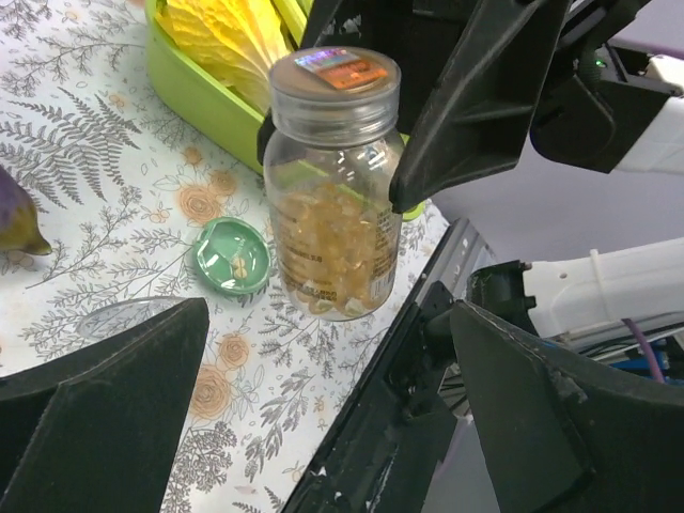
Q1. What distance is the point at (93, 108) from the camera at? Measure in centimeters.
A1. 36.6 cm

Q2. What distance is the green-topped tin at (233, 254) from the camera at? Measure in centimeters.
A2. 38.3 cm

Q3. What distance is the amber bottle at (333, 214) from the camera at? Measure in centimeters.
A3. 13.2 cm

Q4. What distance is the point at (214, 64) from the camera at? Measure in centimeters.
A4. 36.2 cm

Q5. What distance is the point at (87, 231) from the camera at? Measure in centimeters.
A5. 31.9 cm

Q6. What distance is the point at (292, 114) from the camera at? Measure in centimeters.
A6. 11.8 cm

